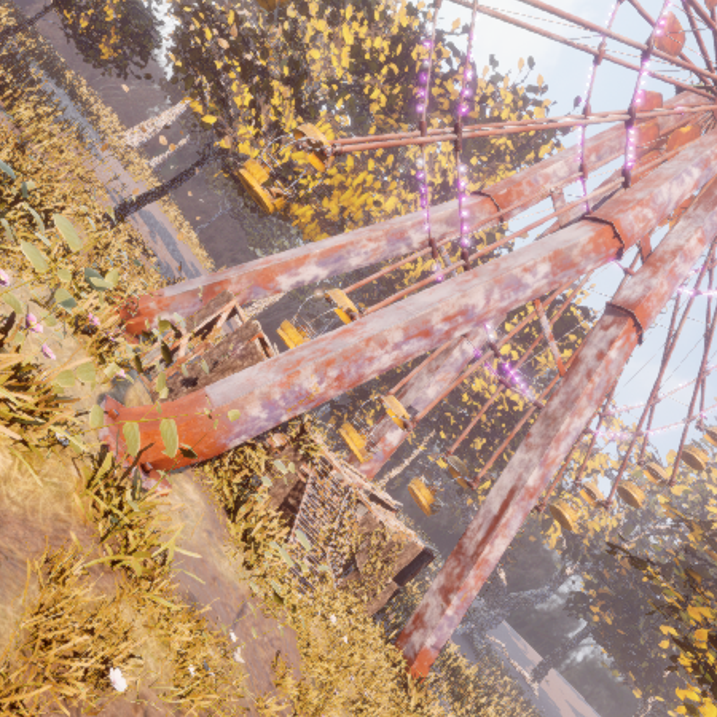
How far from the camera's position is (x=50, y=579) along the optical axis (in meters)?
6.20

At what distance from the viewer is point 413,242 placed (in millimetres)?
21303

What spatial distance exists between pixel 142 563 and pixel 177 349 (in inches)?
425

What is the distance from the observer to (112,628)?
6776 mm

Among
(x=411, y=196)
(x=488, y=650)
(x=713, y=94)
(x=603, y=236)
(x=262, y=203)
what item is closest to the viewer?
(x=262, y=203)

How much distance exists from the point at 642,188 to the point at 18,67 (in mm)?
33904

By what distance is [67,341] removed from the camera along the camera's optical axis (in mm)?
11951

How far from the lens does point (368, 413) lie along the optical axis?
4431cm

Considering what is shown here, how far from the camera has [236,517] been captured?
1390 centimetres

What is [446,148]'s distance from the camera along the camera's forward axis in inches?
1945

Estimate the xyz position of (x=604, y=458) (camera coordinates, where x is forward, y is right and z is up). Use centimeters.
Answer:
(6194, 2781, -1091)

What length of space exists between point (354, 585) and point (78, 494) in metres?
15.5

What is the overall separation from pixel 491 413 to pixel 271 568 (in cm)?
3709

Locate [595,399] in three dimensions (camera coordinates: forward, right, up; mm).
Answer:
(20276, 8870, -1400)

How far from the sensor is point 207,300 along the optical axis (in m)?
18.8

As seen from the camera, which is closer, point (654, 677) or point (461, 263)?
point (461, 263)

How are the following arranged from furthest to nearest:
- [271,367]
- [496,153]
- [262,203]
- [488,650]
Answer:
[488,650], [496,153], [262,203], [271,367]

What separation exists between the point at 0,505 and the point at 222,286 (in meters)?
13.0

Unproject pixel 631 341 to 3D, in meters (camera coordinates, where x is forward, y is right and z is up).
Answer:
(20.20, 10.29, 0.77)

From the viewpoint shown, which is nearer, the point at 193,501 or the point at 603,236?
the point at 193,501

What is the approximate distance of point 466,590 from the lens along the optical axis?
2045 centimetres

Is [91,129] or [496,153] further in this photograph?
[496,153]

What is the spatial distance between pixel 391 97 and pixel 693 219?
14.3m
